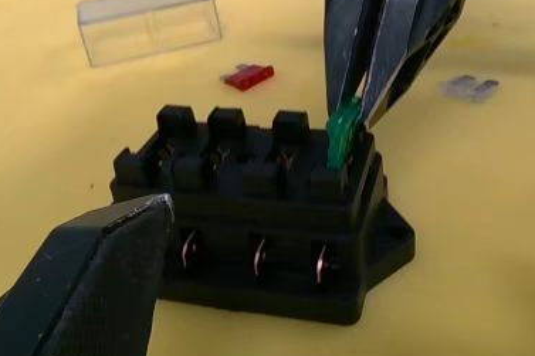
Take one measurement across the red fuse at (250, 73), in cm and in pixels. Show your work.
Actual size ≈ 2.1 cm
Edge pixels: (227, 84), (270, 65)
Size in pixels = √((270 − 227)² + (84 − 65)²) = 47 px
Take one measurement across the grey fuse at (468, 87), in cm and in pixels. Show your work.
Actual size ≈ 2.0 cm
Edge pixels: (441, 82), (493, 93)
Size in pixels = √((493 − 441)² + (93 − 82)²) = 53 px
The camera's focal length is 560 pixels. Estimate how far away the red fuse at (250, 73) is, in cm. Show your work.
Depth = focal length × actual size ÷ size in pixels = 560 × 2.1 ÷ 47 = 25.0 cm
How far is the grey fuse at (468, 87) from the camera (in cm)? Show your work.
Depth = focal length × actual size ÷ size in pixels = 560 × 2.0 ÷ 53 = 21.1 cm
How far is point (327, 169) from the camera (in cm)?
12.4
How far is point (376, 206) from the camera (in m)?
0.140
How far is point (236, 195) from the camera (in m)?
0.131
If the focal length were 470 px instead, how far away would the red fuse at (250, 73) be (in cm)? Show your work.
Depth = focal length × actual size ÷ size in pixels = 470 × 2.1 ÷ 47 = 21.0 cm
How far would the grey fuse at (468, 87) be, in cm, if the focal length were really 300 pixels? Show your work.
Depth = focal length × actual size ÷ size in pixels = 300 × 2.0 ÷ 53 = 11.3 cm
